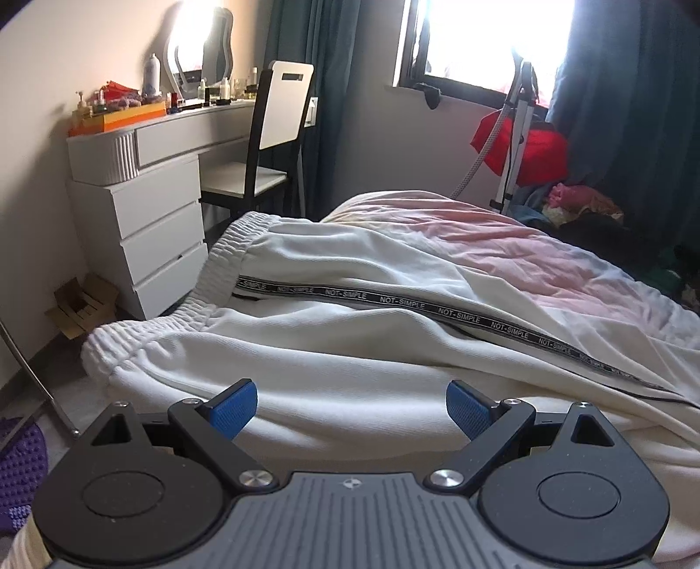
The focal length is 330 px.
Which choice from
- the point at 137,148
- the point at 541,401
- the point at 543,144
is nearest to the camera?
the point at 541,401

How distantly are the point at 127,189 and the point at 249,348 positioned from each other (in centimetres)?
86.7

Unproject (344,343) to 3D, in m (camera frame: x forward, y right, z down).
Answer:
(0.260, -0.007, 0.034)

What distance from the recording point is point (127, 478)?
0.160 feet

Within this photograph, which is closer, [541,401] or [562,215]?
[541,401]

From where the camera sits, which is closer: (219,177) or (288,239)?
(288,239)

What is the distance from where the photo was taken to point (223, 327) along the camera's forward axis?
26.9 cm

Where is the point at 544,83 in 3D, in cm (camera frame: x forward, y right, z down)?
(115.6, 96.5, -109.0)

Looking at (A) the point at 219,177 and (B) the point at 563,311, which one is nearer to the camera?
(B) the point at 563,311

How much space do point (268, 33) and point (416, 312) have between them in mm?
1969

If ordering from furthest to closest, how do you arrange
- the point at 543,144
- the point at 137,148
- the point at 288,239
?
the point at 543,144
the point at 137,148
the point at 288,239

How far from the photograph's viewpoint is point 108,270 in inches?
36.68

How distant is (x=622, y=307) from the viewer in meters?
0.442

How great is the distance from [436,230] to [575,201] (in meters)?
1.055

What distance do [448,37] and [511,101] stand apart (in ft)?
2.778

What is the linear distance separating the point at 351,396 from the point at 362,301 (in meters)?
0.106

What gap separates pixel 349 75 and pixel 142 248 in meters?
1.387

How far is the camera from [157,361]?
0.200 m

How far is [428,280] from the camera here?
370mm

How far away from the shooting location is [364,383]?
0.233m

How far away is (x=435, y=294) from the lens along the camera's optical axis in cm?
30.5

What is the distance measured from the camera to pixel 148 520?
0.130ft

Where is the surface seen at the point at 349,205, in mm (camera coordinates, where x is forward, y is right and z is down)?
(607, -6, -181)
